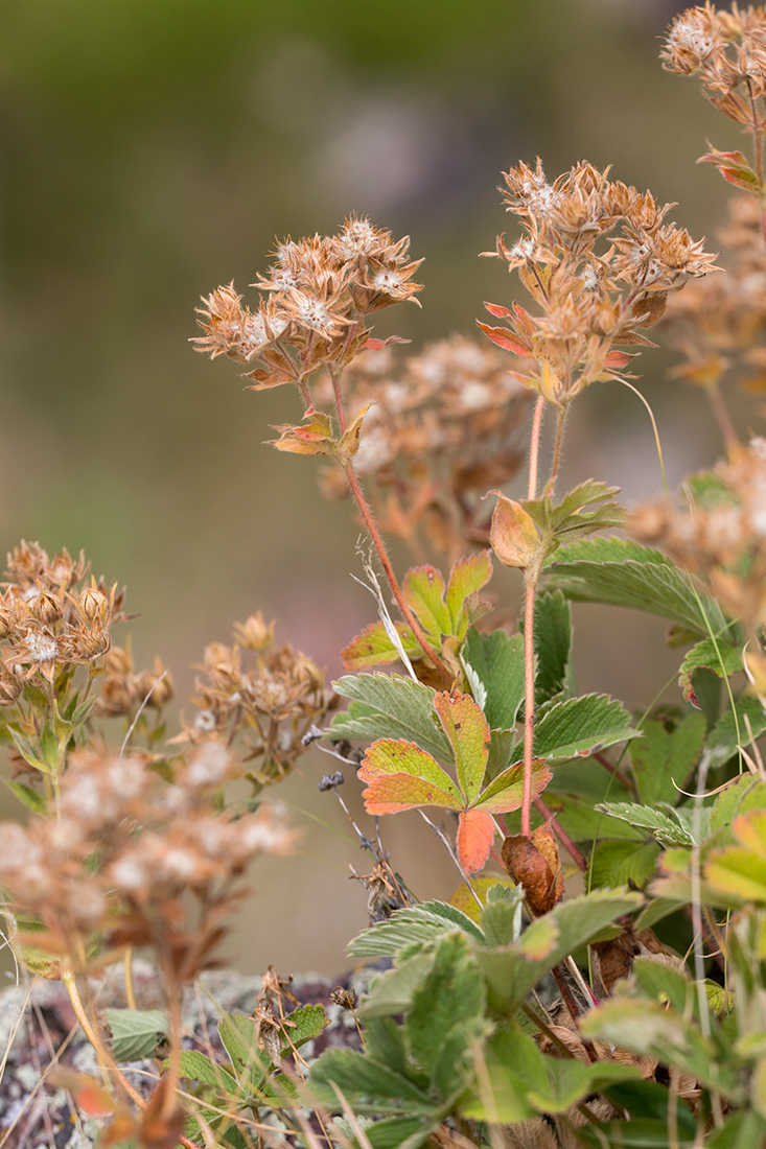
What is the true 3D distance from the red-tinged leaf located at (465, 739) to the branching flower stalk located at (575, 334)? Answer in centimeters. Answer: About 9.7 cm.
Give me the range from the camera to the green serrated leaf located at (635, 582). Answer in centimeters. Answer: Around 34.9 cm.
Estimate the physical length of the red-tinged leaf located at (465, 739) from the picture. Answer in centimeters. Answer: About 2.7 cm.
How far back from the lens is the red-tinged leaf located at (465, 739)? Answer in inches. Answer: 12.3 in.
